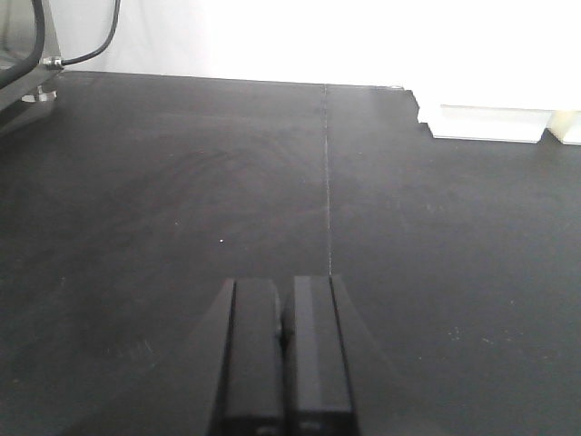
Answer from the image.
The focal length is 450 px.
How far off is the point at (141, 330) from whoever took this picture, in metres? That's 0.303 metres.
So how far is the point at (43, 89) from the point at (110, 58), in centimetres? That's roughly 14.7 centimetres.
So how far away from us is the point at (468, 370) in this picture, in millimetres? Looks like 283 millimetres.
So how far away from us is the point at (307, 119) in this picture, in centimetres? 62.0 centimetres or so.
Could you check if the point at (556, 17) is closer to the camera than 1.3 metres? yes
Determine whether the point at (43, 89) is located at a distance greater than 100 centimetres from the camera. no
